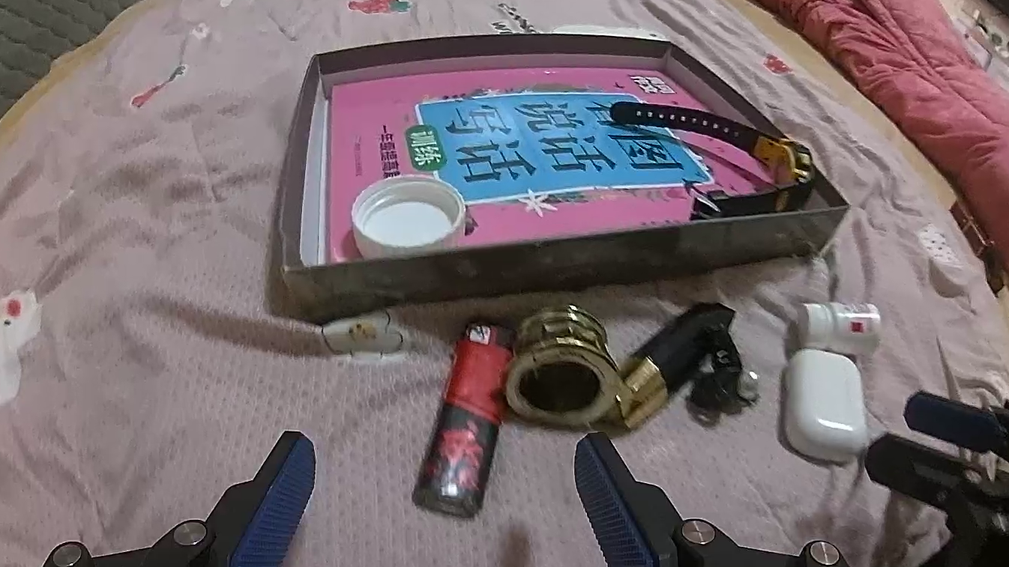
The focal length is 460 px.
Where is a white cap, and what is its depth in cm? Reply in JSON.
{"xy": [400, 215], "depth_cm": 20.2}
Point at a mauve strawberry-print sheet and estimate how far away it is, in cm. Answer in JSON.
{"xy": [125, 204], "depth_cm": 22.9}
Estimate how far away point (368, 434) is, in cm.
15.8
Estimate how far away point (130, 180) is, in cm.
23.6
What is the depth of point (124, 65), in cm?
36.1
